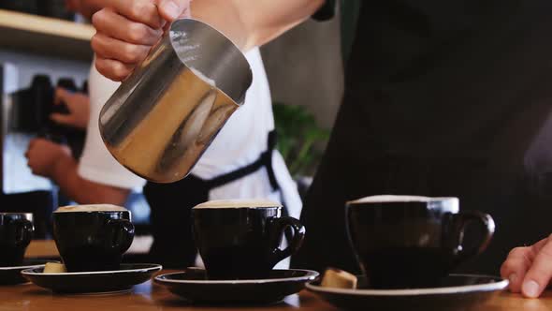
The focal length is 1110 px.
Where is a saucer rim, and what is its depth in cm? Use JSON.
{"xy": [420, 290], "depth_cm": 76.4}
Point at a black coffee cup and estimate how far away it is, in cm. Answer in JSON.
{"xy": [412, 239], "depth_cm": 80.2}
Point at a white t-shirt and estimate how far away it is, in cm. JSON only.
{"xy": [219, 152], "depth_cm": 179.8}
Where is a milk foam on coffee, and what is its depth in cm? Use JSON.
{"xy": [429, 200], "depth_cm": 80.2}
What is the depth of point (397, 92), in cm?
139.4
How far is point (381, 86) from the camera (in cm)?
140.6
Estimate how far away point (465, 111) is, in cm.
136.1
